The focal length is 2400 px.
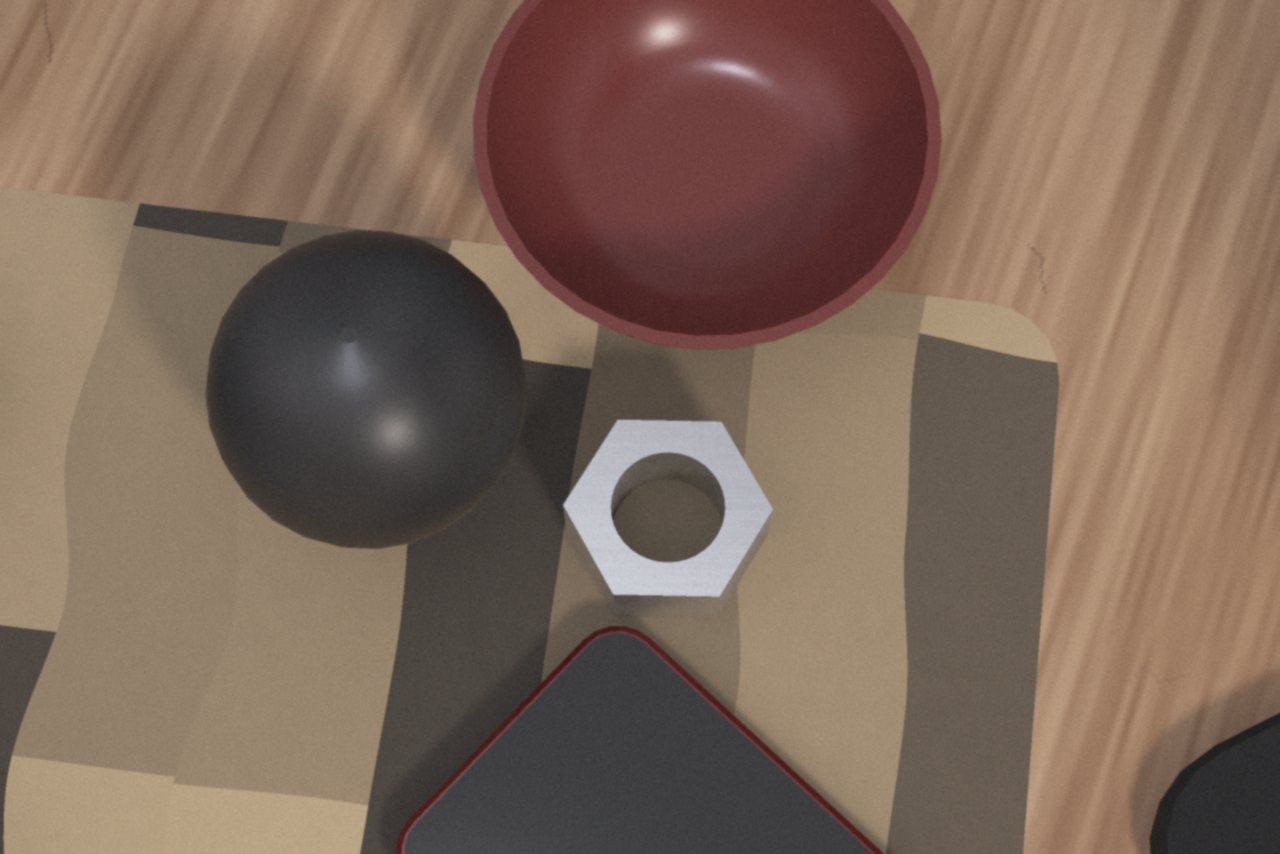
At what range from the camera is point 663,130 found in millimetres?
553

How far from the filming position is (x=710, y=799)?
1.645 ft

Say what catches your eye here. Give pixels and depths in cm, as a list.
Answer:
- nut (681, 461): 51.7 cm
- ball (366, 389): 47.0 cm

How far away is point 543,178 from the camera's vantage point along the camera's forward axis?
54.2 centimetres

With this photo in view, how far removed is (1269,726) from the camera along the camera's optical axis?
50.5 centimetres

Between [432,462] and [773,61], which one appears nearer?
[432,462]

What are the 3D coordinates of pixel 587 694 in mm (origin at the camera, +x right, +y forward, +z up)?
(-11, 508, -57)

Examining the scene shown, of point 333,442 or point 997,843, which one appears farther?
point 997,843

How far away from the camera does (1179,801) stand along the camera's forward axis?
0.500m

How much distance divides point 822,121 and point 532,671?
0.143m

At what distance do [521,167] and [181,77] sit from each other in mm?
88

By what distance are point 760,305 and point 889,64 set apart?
62mm

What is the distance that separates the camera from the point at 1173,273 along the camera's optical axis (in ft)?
1.794

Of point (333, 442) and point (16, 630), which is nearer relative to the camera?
point (333, 442)

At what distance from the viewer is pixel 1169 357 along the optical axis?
0.540 meters

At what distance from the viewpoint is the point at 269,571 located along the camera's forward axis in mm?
525

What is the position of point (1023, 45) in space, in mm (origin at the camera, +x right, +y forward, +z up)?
(90, 565, 90)

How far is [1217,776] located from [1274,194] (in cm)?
13.9
